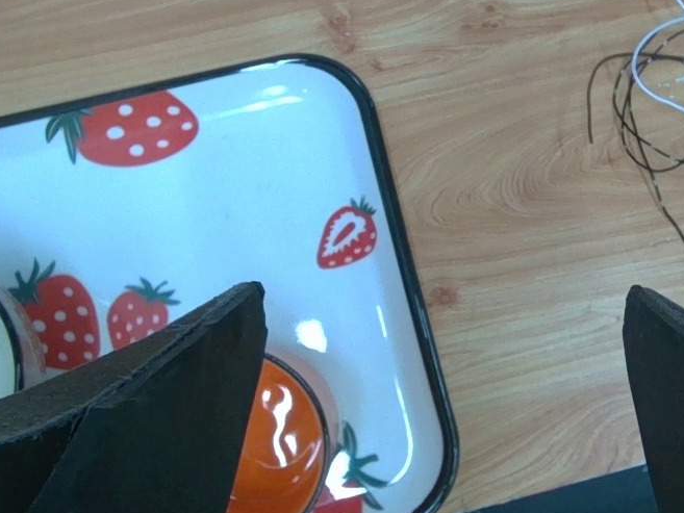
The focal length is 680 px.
Camera-to-strawberry tray near 242,150 range (millimetres)? Reply in plain English.
395 millimetres or so.
Guess how far point 308,491 is from the lens. In millimetres, please. Reply in plain English.
About 297 millimetres.
what depth is point 266,416 at
In millimetres, please. Reply in plain English.
315 millimetres, roughly.
distance from point 528,179 to the strawberry tray near 242,150 (millimetres)? Reply in plain English.
The distance is about 165 millimetres.
Is point 528,179 more than 200 millimetres from where the picture was taken? Yes or no?
yes
Could you estimate how far point 585,453 is from the camera (millimetres)? Reply in plain English.
362 millimetres, roughly.
